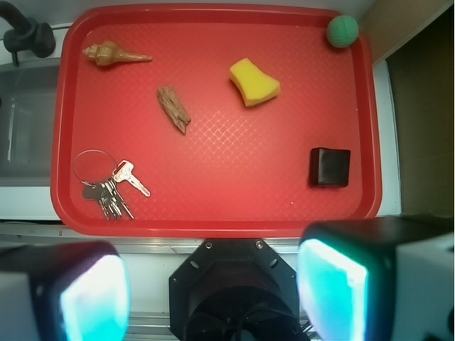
**Question:** Please work out how wide the black box is. (Unit: m) Number only.
**Answer:** 0.048

**Question:** Compute the real length of the brown wood-like shard. (Unit: m) Number only.
**Answer:** 0.062

**Question:** how wide would u say the brown wood-like shard is
(Unit: m) Number only.
**Answer:** 0.023

**Question:** Tell me if the green ball would slide into a 0.03 m opening without touching the sides.
**Answer:** nope

**Question:** Compute the depth of the black box in camera coordinates. (Unit: m) Number only.
**Answer:** 0.282

**Question:** How far from the camera would you say the yellow sponge is, in m? Number only.
**Answer:** 0.275

